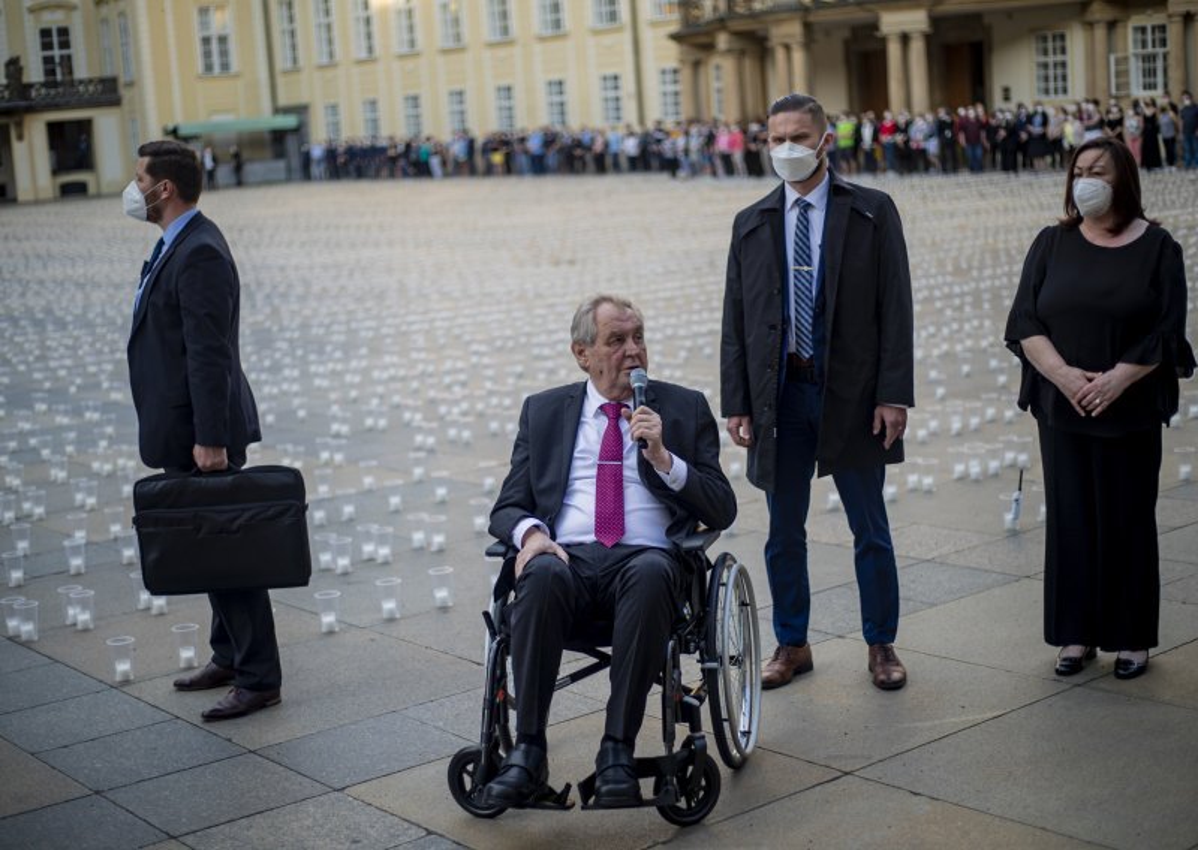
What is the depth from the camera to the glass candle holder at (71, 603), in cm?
809.0
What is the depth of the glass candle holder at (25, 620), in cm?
776.6
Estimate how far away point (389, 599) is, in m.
7.922
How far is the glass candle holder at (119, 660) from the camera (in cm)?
701.6
